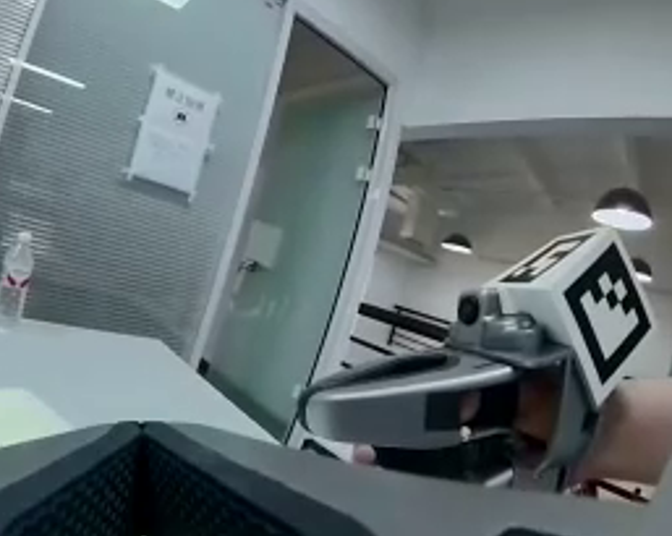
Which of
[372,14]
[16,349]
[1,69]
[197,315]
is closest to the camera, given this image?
[16,349]

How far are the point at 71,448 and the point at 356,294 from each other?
2367mm

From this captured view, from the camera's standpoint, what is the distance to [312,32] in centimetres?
198.8

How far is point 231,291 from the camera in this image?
2.39 metres

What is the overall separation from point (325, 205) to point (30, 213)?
168.8 cm

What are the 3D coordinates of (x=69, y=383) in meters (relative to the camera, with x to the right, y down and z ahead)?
(-0.455, 0.225, 0.584)

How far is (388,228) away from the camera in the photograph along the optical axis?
16.078 ft

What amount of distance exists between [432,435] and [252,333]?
7.681ft

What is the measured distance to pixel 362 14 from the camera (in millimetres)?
2231

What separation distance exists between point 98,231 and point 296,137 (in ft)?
4.47

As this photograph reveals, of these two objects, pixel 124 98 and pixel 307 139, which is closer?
pixel 124 98

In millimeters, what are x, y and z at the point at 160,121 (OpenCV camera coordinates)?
(-655, -594, 1396)

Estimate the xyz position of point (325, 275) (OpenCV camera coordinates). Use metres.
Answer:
(-0.059, 0.046, 2.415)

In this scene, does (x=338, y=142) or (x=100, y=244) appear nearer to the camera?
(x=100, y=244)

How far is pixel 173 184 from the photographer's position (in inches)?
58.81

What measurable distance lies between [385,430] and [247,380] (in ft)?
8.03

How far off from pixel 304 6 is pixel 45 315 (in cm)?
195.3

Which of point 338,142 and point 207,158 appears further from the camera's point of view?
point 338,142

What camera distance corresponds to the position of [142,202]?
140.4 centimetres

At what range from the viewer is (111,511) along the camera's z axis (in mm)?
76

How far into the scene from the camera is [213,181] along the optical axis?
1.63m

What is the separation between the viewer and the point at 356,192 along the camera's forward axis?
244.0cm

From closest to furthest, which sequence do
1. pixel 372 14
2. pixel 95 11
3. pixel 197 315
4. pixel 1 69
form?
pixel 1 69 → pixel 95 11 → pixel 197 315 → pixel 372 14
